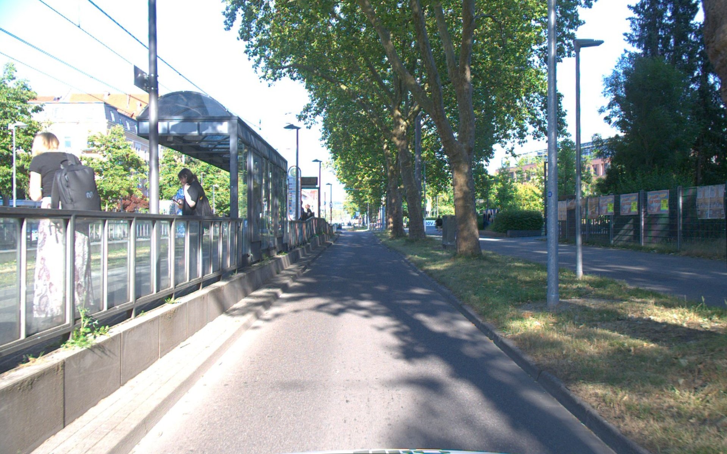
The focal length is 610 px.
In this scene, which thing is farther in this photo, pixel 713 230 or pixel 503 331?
pixel 713 230

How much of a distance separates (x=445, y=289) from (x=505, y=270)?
2.13 m

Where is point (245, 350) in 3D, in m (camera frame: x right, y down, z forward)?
(-1.41, 1.39, 7.00)

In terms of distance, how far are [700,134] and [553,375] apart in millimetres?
28546

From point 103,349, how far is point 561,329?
202 inches

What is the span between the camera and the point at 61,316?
14.1ft

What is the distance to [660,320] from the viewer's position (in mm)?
7115

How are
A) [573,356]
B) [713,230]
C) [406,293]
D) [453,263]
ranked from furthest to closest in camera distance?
[713,230] → [453,263] → [406,293] → [573,356]

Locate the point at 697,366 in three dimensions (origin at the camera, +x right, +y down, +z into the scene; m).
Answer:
(2.70, 1.12, 5.03)

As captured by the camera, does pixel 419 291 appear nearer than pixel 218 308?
No

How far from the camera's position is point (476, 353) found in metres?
7.02

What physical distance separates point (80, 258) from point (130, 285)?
3.48 feet

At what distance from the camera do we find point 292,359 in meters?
6.59

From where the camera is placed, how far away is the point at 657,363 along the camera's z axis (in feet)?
17.6

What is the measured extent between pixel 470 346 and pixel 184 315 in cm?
339

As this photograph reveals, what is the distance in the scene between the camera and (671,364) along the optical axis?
5186 mm

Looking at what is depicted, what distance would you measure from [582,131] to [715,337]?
734 centimetres

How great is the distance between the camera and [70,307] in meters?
4.40

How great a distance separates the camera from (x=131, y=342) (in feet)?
17.2

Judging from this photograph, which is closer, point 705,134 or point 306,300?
point 306,300

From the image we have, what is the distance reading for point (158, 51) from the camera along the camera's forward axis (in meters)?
7.02

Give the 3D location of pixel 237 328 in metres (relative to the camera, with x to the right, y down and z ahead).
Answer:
(-1.65, 1.25, 7.63)

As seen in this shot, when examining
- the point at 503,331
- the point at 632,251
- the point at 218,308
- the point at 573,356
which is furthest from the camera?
the point at 632,251
